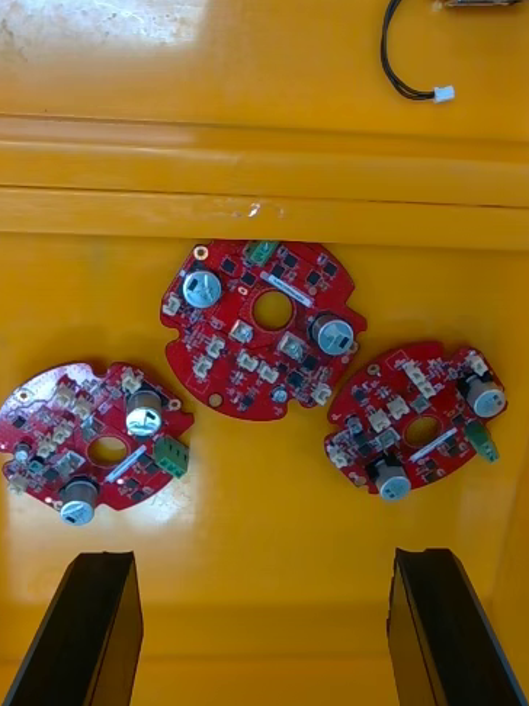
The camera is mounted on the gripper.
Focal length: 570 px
<question>How far is the yellow bin near 285,663 from where the picture was taken? I need it in millimeters.</question>
<answer>361</answer>
<question>I need to know which is nearer the camera, the surface at 159,173 or the surface at 356,262.</question>
<answer>surface at 159,173</answer>
<question>distance camera the surface at 262,55
I need it in millimeters.</question>
<answer>226</answer>
<question>how much behind the surface at 457,63 is the surface at 132,327
I need it in millimeters.</question>
<answer>40</answer>
<question>The surface at 427,400: less than 400 mm from camera? Reply YES or NO.</question>
<answer>YES.</answer>
